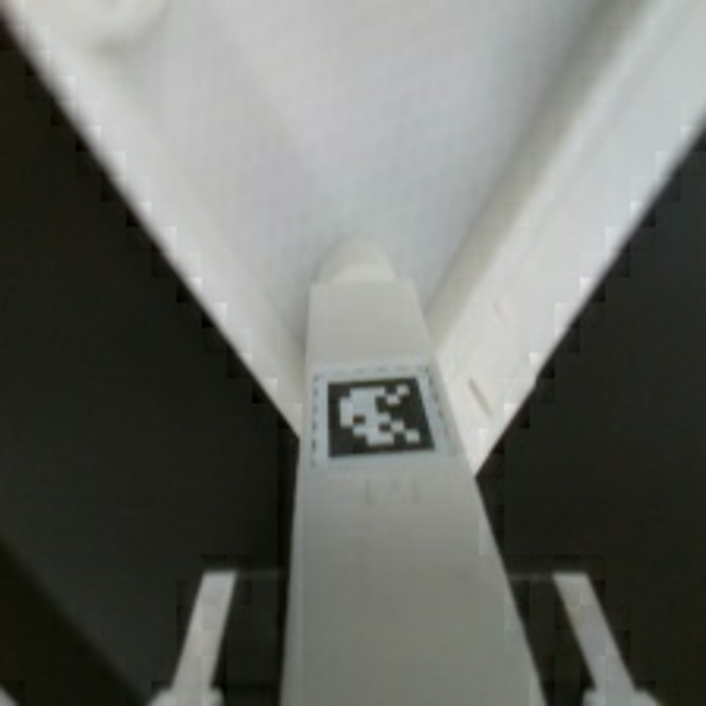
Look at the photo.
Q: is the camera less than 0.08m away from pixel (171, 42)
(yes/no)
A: No
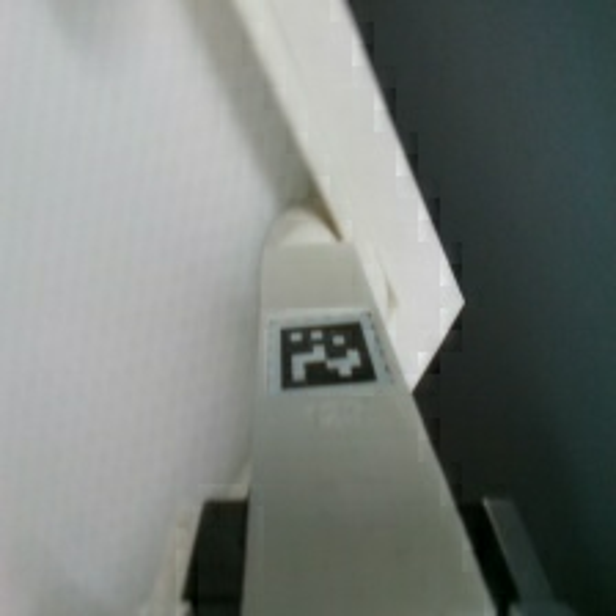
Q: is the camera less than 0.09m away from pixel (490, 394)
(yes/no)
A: No
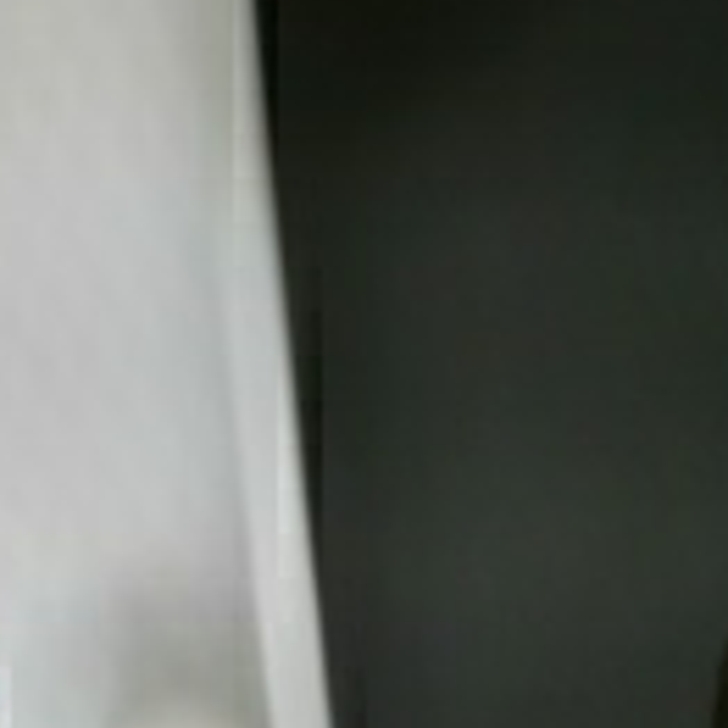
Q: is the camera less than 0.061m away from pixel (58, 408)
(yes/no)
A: No
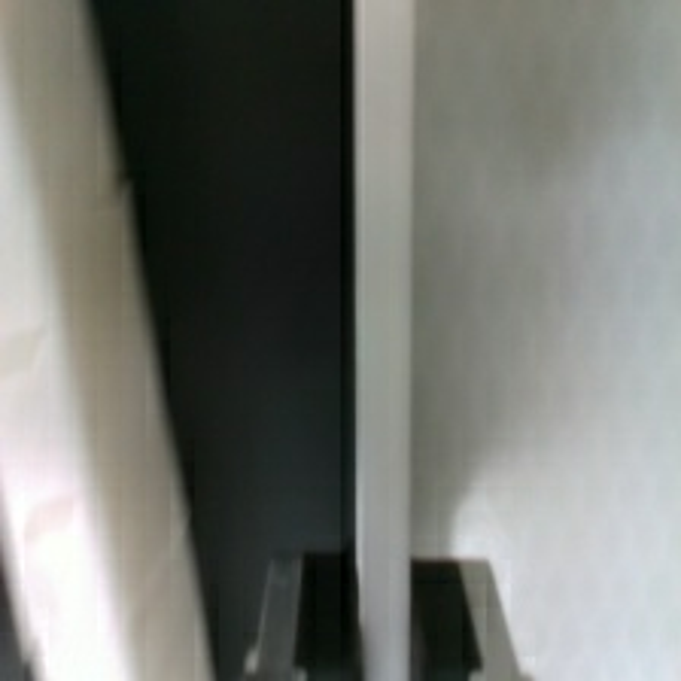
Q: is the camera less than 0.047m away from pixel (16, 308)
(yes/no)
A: No
